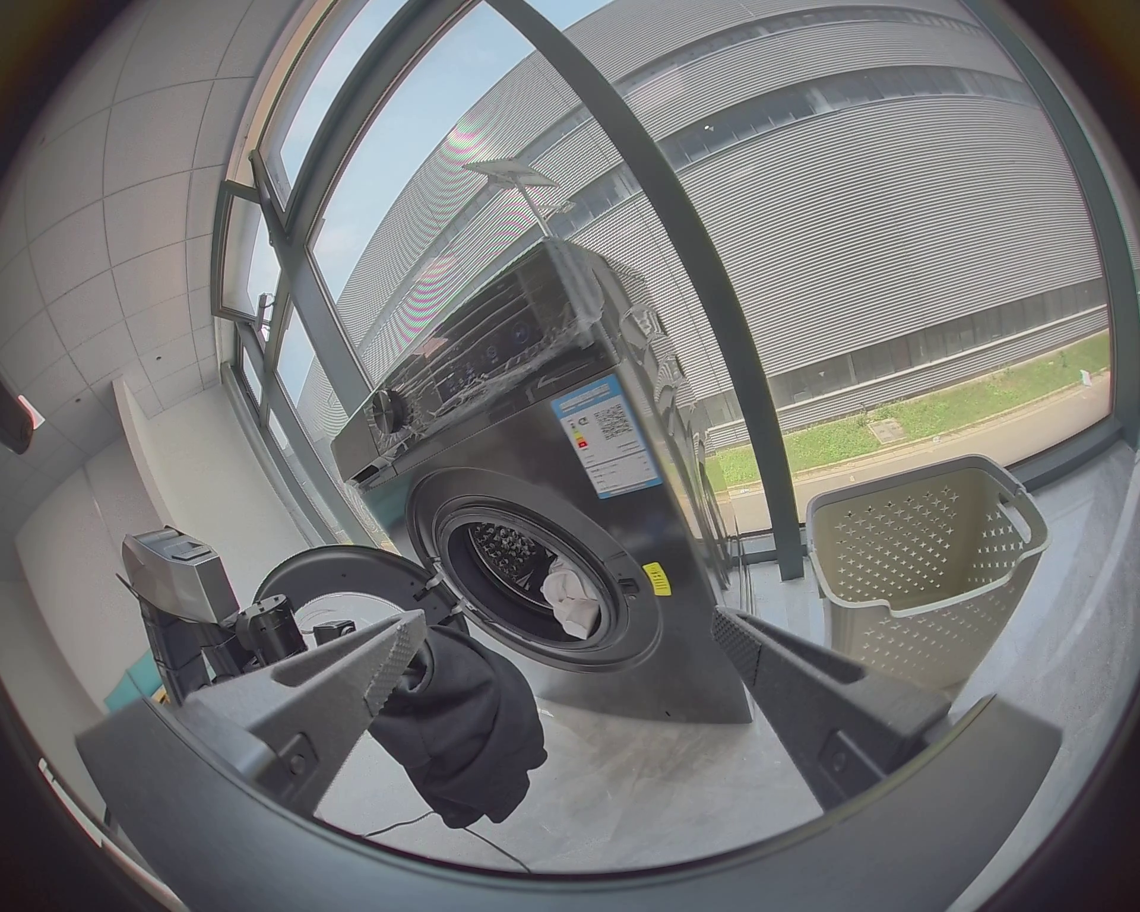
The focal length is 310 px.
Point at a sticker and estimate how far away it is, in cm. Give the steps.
Pixel: (595, 416)
Endpoints: (582, 387), (628, 492)
Size in the image = sqrt((628 - 582)**2 + (492 - 387)**2) = 115 px
True size ~ 10.7 cm
Depth = focal length * true size / size in the image = 310 * 10.7 / 115 = 28.8 cm
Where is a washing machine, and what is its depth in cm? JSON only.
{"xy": [532, 435], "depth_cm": 30.4}
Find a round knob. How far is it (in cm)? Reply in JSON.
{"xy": [389, 409], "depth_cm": 36.0}
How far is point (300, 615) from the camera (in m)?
0.42
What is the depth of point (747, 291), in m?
0.55
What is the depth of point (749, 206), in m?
0.46
